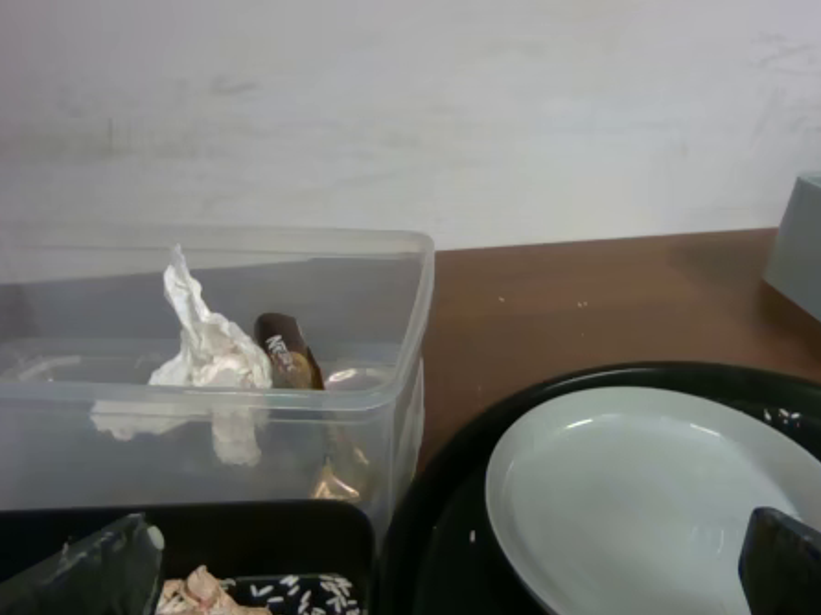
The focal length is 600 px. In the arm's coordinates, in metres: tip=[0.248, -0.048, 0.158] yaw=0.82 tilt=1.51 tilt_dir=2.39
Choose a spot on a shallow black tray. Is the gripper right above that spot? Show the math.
Shallow black tray: pixel (457, 608)
Where the gripper would land: below the picture
Gap right in the picture: about 0.004 m
Gap up in the picture: about 0.107 m
Picture right, in the arm's axes = (cos(yaw), sin(yaw)) = (cos(0.82), sin(0.82)) = (0.682, 0.731)
Picture up, in the arm's axes = (-sin(yaw), cos(yaw)) = (-0.731, 0.682)
Move = gap right * picture right + gap up * picture up = 0.004 * (0.682, 0.731) + 0.107 * (-0.731, 0.682) = (-0.075, 0.076) m
New position = tip + move = (0.248, -0.048) + (-0.075, 0.076) = (0.173, 0.028) m
Length of the move = sqrt((-0.075)^2 + 0.076^2) = 0.107 m
Lined up (within 0.02 m)? 0.107 >= 0.02, so no
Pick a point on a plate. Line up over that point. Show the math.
Plate: pixel (632, 470)
Where the gripper would land: below the picture
Gap right in the picture: about 0.104 m
Gap up in the picture: about 0.194 m
Picture right, in the arm's axes = (cos(yaw), sin(yaw)) = (cos(0.82), sin(0.82)) = (0.682, 0.731)
Picture up, in the arm's axes = (-sin(yaw), cos(yaw)) = (-0.731, 0.682)
Move = gap right * picture right + gap up * picture up = 0.104 * (0.682, 0.731) + 0.194 * (-0.731, 0.682) = (-0.071, 0.208) m
New position = tip + move = (0.248, -0.048) + (-0.071, 0.208) = (0.177, 0.160) m
Length of the move = sqrt((-0.071)^2 + 0.208^2) = 0.220 m
Lined up already (within 0.02 m)? 0.220 >= 0.02, so no
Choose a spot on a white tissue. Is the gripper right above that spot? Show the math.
White tissue: pixel (219, 359)
Where the gripper would land: below the picture
Gap right in the picture: about -0.137 m
Gap up in the picture: about 0.230 m
Picture right, in the arm's axes = (cos(yaw), sin(yaw)) = (cos(0.82), sin(0.82)) = (0.682, 0.731)
Picture up, in the arm's axes = (-sin(yaw), cos(yaw)) = (-0.731, 0.682)
Move = gap right * picture right + gap up * picture up = -0.137 * (0.682, 0.731) + 0.230 * (-0.731, 0.682) = (-0.262, 0.057) m
New position = tip + move = (0.248, -0.048) + (-0.262, 0.057) = (-0.014, 0.009) m
Length of the move = sqrt((-0.262)^2 + 0.057^2) = 0.268 m
Lined up (within 0.02 m)? 0.268 >= 0.02, so no
